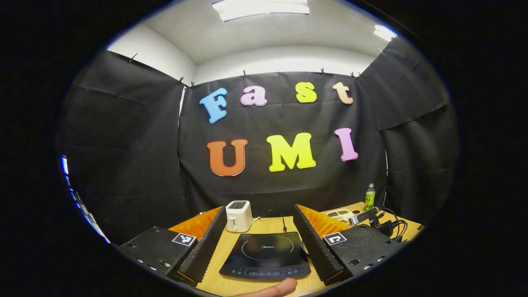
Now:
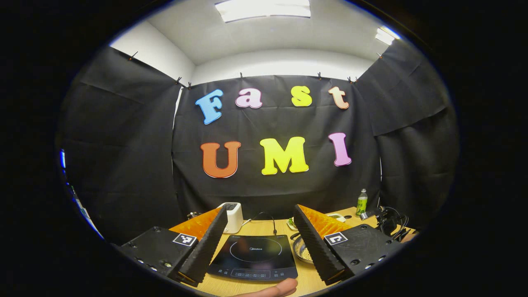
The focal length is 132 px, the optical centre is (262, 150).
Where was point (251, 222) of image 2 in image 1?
[260, 219]
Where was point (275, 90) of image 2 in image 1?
[280, 87]
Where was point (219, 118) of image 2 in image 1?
[224, 116]
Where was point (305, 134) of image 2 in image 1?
[312, 130]
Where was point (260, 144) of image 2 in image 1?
[266, 141]
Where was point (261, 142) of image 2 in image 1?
[268, 139]
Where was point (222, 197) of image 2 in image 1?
[231, 195]
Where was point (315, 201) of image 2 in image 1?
[324, 197]
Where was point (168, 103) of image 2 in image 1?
[172, 103]
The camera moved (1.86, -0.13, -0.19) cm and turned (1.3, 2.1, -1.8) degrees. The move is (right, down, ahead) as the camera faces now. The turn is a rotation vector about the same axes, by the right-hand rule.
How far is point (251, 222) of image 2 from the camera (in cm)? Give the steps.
In image 1: (260, 219)
Lens distortion: too large to triangulate
Depth by eye ≈ 76.5 cm
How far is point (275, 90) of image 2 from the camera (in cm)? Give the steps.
In image 1: (280, 87)
Lens distortion: too large to triangulate
Depth by eye ≈ 112.1 cm
